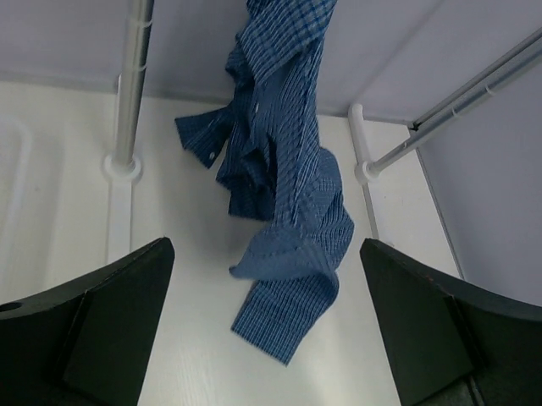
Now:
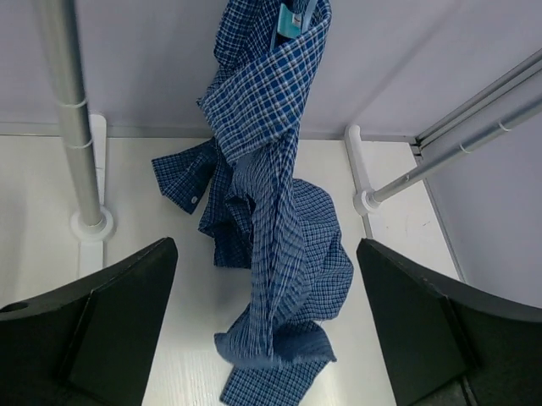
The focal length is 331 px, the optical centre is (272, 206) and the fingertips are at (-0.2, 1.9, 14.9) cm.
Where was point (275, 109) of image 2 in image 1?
[307, 20]
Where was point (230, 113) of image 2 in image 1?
[267, 36]
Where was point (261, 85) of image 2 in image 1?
[297, 2]
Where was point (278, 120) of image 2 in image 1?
[308, 30]
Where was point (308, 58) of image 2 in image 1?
out of view
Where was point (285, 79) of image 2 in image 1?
out of view
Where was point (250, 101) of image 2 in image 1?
[286, 17]
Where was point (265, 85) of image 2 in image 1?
[301, 1]
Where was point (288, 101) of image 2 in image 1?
[317, 13]
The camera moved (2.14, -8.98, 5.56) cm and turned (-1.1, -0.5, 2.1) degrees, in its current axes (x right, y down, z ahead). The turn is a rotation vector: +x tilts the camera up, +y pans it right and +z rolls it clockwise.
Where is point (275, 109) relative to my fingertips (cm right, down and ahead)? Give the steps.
In image 1: (307, 20)
Lens distortion: small
Corrected for the turn = (307, 20) rotated by (1.1, 0.5, -2.1) degrees = (303, 10)
Shift in y = 10 - 109 = -99 px
Pixels from centre = 10 - 206 = -196 px
Depth = (focal length * move down - pixels from centre * move ahead) / shift = (331 * (-8.98) - (-196) * 5.56) / (-99) = (-2972.38 - (-1089.76)) / (-99) = -1882.62 / (-99) = 19.0 cm
Right of the camera = (x - centre x) * depth / focal length = (275 - 272) * 19.0 / 331 = 0.2 cm
Down from the camera = (y - centre y) * depth / focal length = (109 - 206) * 19.0 / 331 = -5.6 cm
From the fingertips = (right, down, depth) - fingertips = (0.2, -5.6, 19.0) - (-0.2, 1.9, 14.9) = (0.4, -7.5, 4.1) cm
Between the fingers? no
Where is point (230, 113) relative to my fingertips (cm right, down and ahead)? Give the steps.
In image 1: (267, 36)
Lens distortion: small
Corrected for the turn = (267, 36) rotated by (1.1, 0.5, -2.1) degrees = (263, 28)
Shift in y = 28 - 113 = -85 px
Pixels from centre = 28 - 206 = -178 px
Depth = (focal length * move down - pixels from centre * move ahead) / shift = (331 * (-8.98) - (-178) * 5.56) / (-85) = (-2972.38 - (-989.68)) / (-85) = -1982.7 / (-85) = 23.3 cm
Right of the camera = (x - centre x) * depth / focal length = (230 - 272) * 23.3 / 331 = -3.0 cm
Down from the camera = (y - centre y) * depth / focal length = (113 - 206) * 23.3 / 331 = -6.5 cm
From the fingertips = (right, down, depth) - fingertips = (-3.0, -6.5, 23.3) - (-0.2, 1.9, 14.9) = (-2.8, -8.4, 8.4) cm
Between the fingers? no
